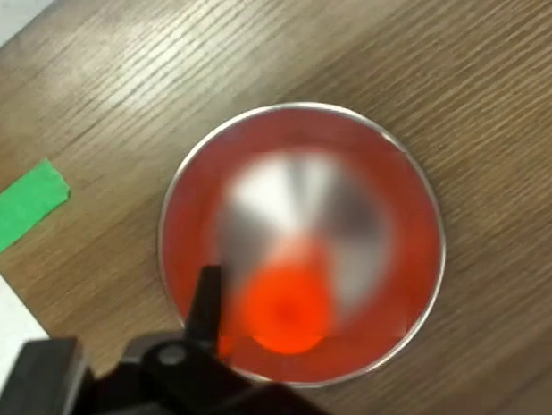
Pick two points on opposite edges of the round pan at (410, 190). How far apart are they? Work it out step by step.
Actual span: about 14.0 cm
Edges: (199, 142), (407, 342)
Apparent span = sqrt((407 - 199)^2 + (342 - 142)^2) = 289 px
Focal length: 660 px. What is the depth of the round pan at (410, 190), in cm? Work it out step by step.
Distance from the camera = focal length * actual span / apparent span = 660 * 14.0 / 289 = 32.0 cm
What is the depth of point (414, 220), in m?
0.32
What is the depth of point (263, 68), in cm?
32.7
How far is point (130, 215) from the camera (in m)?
0.34
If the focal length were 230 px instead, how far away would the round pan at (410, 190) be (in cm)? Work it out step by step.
Distance from the camera = focal length * actual span / apparent span = 230 * 14.0 / 289 = 11.1 cm
